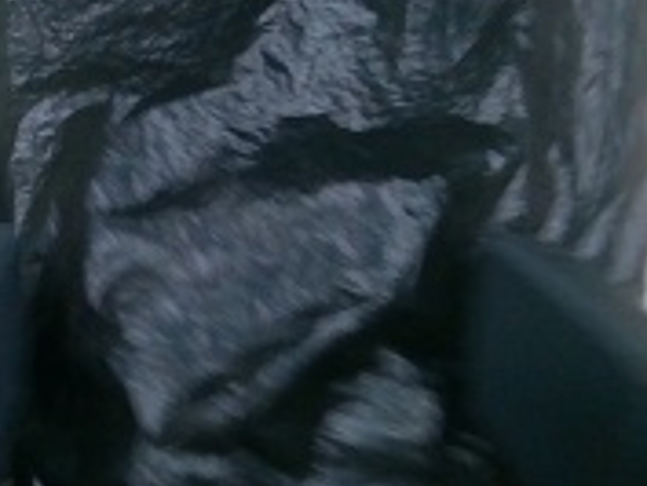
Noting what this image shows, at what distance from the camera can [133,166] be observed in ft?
0.333

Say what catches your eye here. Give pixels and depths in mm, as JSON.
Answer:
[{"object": "crumpled bag", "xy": [272, 239], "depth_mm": 100}]

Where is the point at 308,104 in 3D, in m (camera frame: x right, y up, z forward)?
(-0.002, 0.019, 0.112)

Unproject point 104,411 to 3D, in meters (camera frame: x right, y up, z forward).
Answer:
(-0.025, -0.019, 0.089)

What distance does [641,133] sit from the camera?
12.1 centimetres

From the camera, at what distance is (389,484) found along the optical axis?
0.092 metres

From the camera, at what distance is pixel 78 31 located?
4.37 inches

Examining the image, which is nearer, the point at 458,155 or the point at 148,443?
the point at 148,443

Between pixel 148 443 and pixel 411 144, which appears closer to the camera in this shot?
pixel 148 443

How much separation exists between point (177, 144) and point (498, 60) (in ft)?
0.160

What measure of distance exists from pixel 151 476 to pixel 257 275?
27 millimetres

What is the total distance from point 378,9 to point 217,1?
0.080ft

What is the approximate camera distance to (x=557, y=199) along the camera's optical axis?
111mm

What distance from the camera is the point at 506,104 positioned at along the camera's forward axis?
0.383ft

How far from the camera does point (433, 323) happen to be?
0.330ft

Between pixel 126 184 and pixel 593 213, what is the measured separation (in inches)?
2.40

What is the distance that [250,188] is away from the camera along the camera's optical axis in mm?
103
